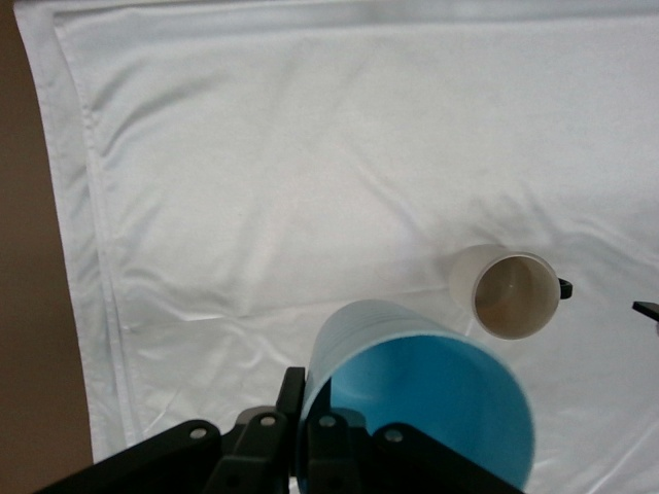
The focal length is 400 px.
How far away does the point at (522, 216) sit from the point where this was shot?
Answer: Roughly 480 mm
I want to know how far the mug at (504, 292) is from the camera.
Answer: Roughly 475 mm
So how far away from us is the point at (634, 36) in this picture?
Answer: Roughly 452 mm
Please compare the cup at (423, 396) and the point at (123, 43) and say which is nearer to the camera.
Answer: The cup at (423, 396)
